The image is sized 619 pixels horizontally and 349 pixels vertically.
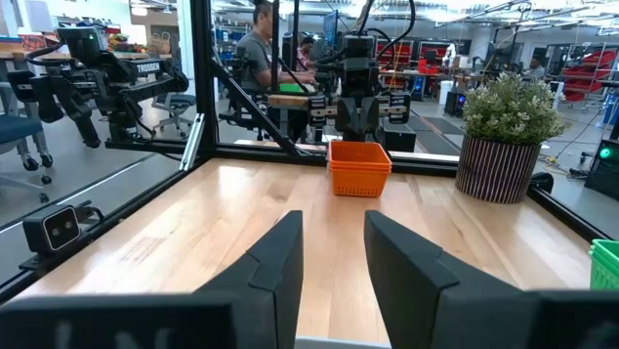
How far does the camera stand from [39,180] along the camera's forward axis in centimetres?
204.5

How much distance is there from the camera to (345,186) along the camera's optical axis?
0.592m

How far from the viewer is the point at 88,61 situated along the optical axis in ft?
2.092

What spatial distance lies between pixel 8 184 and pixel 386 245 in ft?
8.507

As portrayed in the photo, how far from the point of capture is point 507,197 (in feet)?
1.962

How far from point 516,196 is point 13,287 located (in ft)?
2.490

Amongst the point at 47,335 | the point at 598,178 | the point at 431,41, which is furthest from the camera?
the point at 431,41

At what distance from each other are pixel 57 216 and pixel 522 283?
0.550 meters

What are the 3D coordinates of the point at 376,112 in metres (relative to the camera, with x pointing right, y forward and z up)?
(0.127, 0.596, 0.117)

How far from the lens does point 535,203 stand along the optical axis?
0.610 metres

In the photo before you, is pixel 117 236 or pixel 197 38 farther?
pixel 197 38

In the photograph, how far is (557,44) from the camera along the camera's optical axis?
3.880 metres

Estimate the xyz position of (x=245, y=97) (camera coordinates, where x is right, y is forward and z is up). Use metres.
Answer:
(-0.147, 0.726, 0.178)

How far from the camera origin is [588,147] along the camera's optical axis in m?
3.573

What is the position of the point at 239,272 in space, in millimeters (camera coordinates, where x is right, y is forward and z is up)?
(-14, 63, -20)

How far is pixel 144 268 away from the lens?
362 mm

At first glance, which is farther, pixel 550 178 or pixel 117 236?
pixel 550 178

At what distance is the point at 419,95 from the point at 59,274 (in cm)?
478.0

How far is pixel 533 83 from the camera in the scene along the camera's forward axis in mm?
557

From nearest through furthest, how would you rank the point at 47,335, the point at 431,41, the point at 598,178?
the point at 47,335 < the point at 598,178 < the point at 431,41

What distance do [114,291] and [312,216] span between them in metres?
0.285

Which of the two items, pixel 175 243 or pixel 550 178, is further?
pixel 550 178

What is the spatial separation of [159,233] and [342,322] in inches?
11.06
